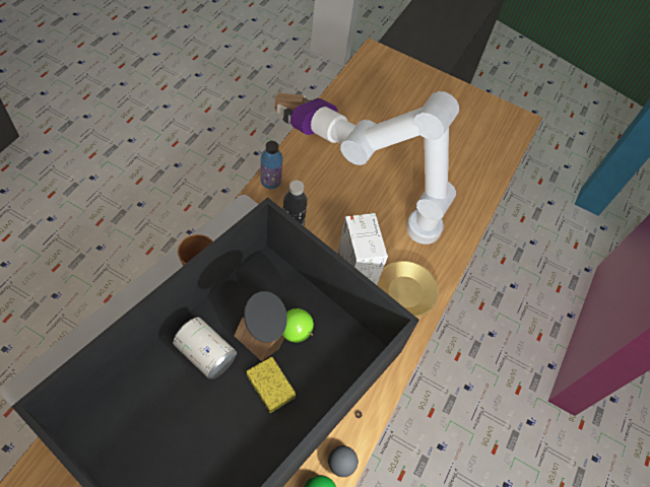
Distance (the bottle near (271, 165), the coaster near (265, 317)): 41 cm
sensor-to-ball near (342, 461) distance: 111 cm
lens-to-spot at pixel (220, 192) distance: 244 cm
greater camera distance (the coaster near (265, 317), the block near (288, 100)): the block
real distance the block near (288, 100) to the ball near (342, 461): 77 cm
